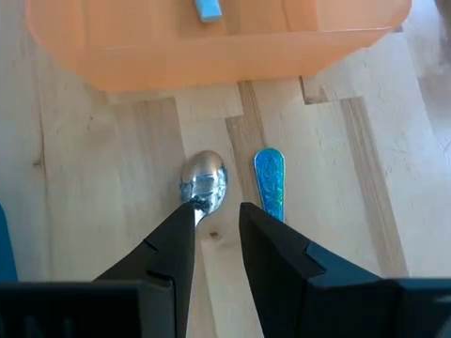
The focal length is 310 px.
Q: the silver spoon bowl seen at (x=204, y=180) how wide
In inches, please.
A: Roughly 1.3 in
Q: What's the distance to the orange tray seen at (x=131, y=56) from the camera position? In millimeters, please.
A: Roughly 146 mm
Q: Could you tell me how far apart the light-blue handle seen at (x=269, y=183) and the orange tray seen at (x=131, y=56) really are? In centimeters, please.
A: Roughly 11.4 cm
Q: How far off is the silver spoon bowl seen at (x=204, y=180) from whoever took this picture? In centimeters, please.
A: Roughly 19.4 cm
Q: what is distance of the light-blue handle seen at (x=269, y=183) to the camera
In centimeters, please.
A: Roughly 19.8 cm
